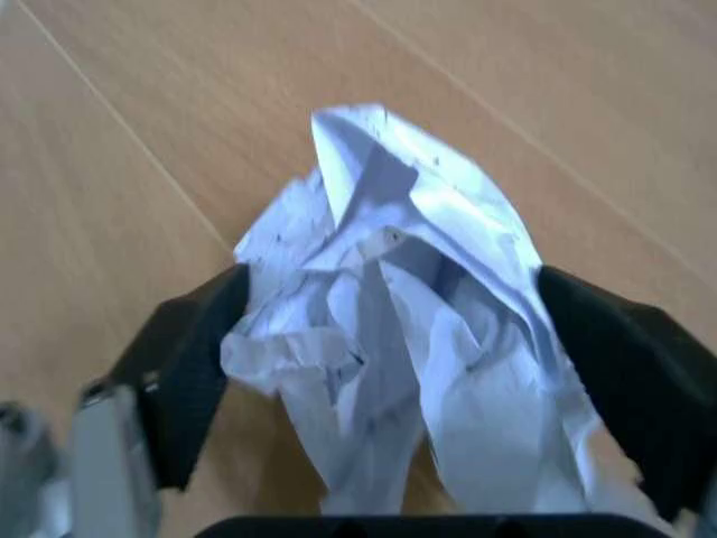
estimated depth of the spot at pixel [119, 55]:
23.7 cm.
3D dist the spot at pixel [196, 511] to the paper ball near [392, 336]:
11.1 cm.
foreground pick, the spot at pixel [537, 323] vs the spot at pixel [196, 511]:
The spot at pixel [537, 323].
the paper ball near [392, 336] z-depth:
10.9 cm.
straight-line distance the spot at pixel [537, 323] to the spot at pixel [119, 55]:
27.4 cm.
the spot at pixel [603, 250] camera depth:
19.6 cm.
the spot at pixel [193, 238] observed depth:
19.5 cm.
